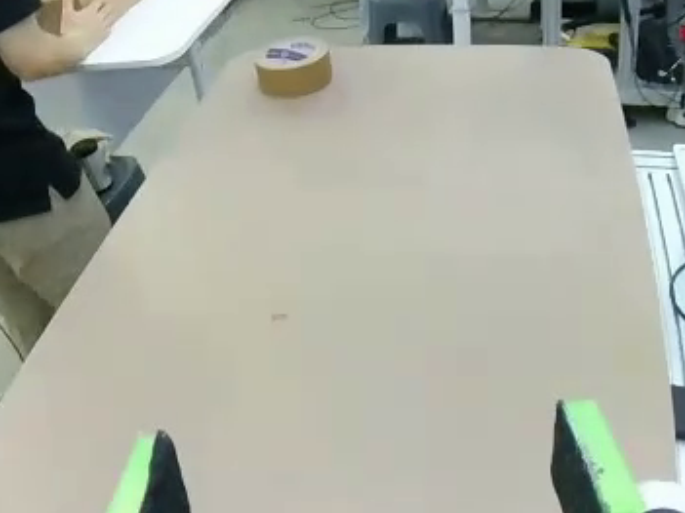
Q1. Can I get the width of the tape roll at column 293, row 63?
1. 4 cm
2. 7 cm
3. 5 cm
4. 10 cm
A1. 4

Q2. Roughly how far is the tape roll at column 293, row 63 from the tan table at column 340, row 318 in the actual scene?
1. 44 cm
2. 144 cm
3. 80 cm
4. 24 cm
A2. 1

